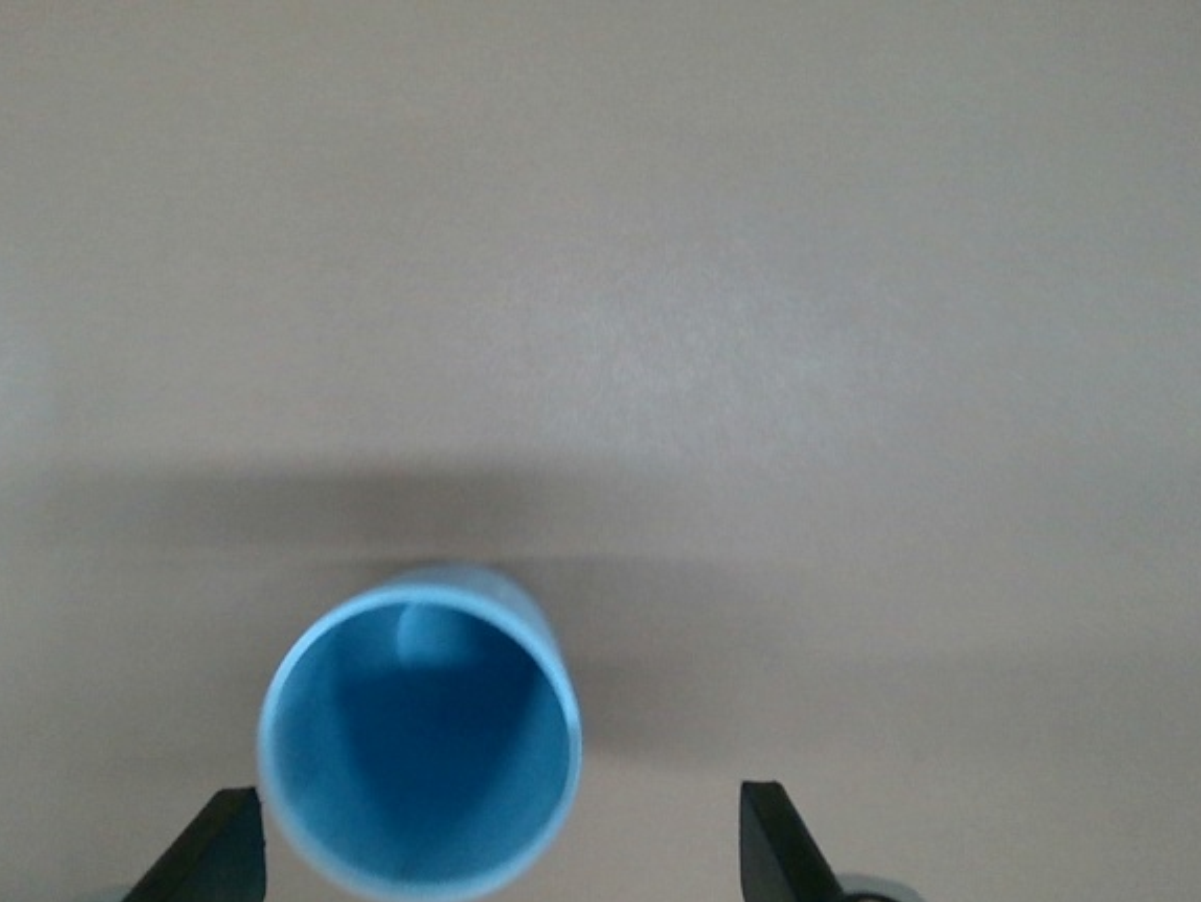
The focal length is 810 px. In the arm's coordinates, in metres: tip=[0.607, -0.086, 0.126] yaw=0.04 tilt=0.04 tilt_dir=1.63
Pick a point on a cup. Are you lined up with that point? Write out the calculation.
Cup: at (417, 731)
Spot straight below the gripper: (522, 645)
Error right in the image ≈ -0.036 m
Error up in the image ≈ -0.027 m
Image right, in the arm's axes = (cos(yaw), sin(yaw)) = (cos(0.04), sin(0.04)) = (0.999, 0.040)
Image up, in the arm's axes = (-sin(yaw), cos(yaw)) = (-0.040, 0.999)
Move = error right × image right + error up × image up = -0.036 × (0.999, 0.040) + (-0.027) × (-0.040, 0.999) = (-0.035, -0.028) m
New position = tip + move = (0.607, -0.086) + (-0.035, -0.028) = (0.572, -0.114) m
Length of the move = √((-0.035)² + (-0.028)²) = 0.045 m
Lined up (within 0.02 m)? 0.045 ≥ 0.02, so no
